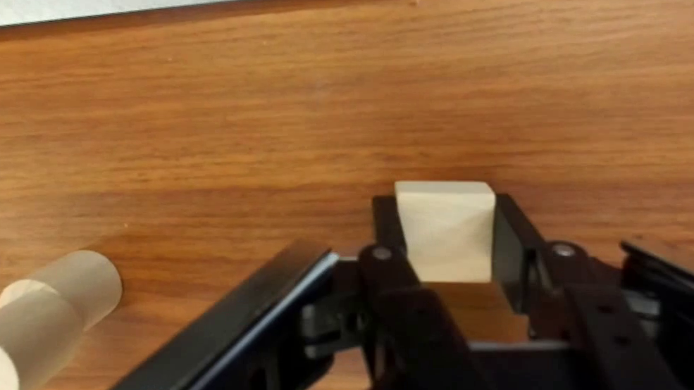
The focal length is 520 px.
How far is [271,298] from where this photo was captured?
10.8 cm

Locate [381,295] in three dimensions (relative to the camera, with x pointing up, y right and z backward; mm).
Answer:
(-20, 7, -105)

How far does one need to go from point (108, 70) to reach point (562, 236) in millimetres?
178

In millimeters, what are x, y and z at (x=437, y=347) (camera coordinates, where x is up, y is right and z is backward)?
(-26, 15, -88)

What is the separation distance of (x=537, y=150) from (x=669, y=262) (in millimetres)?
67

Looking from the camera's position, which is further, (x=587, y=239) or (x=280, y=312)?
(x=587, y=239)

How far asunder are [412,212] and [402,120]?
0.127ft

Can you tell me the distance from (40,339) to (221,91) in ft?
0.330

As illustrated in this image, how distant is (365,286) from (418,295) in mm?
17

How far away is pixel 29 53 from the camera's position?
199mm

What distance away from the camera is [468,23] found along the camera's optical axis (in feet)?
0.563

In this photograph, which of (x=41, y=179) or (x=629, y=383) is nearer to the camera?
(x=629, y=383)

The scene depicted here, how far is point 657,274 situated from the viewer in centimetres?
11.6

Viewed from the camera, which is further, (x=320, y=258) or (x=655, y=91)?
(x=655, y=91)

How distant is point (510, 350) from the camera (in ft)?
0.319

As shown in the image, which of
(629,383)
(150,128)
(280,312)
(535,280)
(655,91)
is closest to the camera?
(629,383)

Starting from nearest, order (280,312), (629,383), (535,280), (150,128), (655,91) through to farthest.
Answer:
(629,383)
(280,312)
(535,280)
(655,91)
(150,128)

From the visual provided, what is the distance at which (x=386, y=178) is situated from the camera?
0.616ft

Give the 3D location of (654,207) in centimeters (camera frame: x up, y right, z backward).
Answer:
(-0.4, 10.6, -17.5)

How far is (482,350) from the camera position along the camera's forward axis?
97mm

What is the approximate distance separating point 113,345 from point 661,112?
22.8cm

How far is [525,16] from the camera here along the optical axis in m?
0.168

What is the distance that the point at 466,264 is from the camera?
0.165m
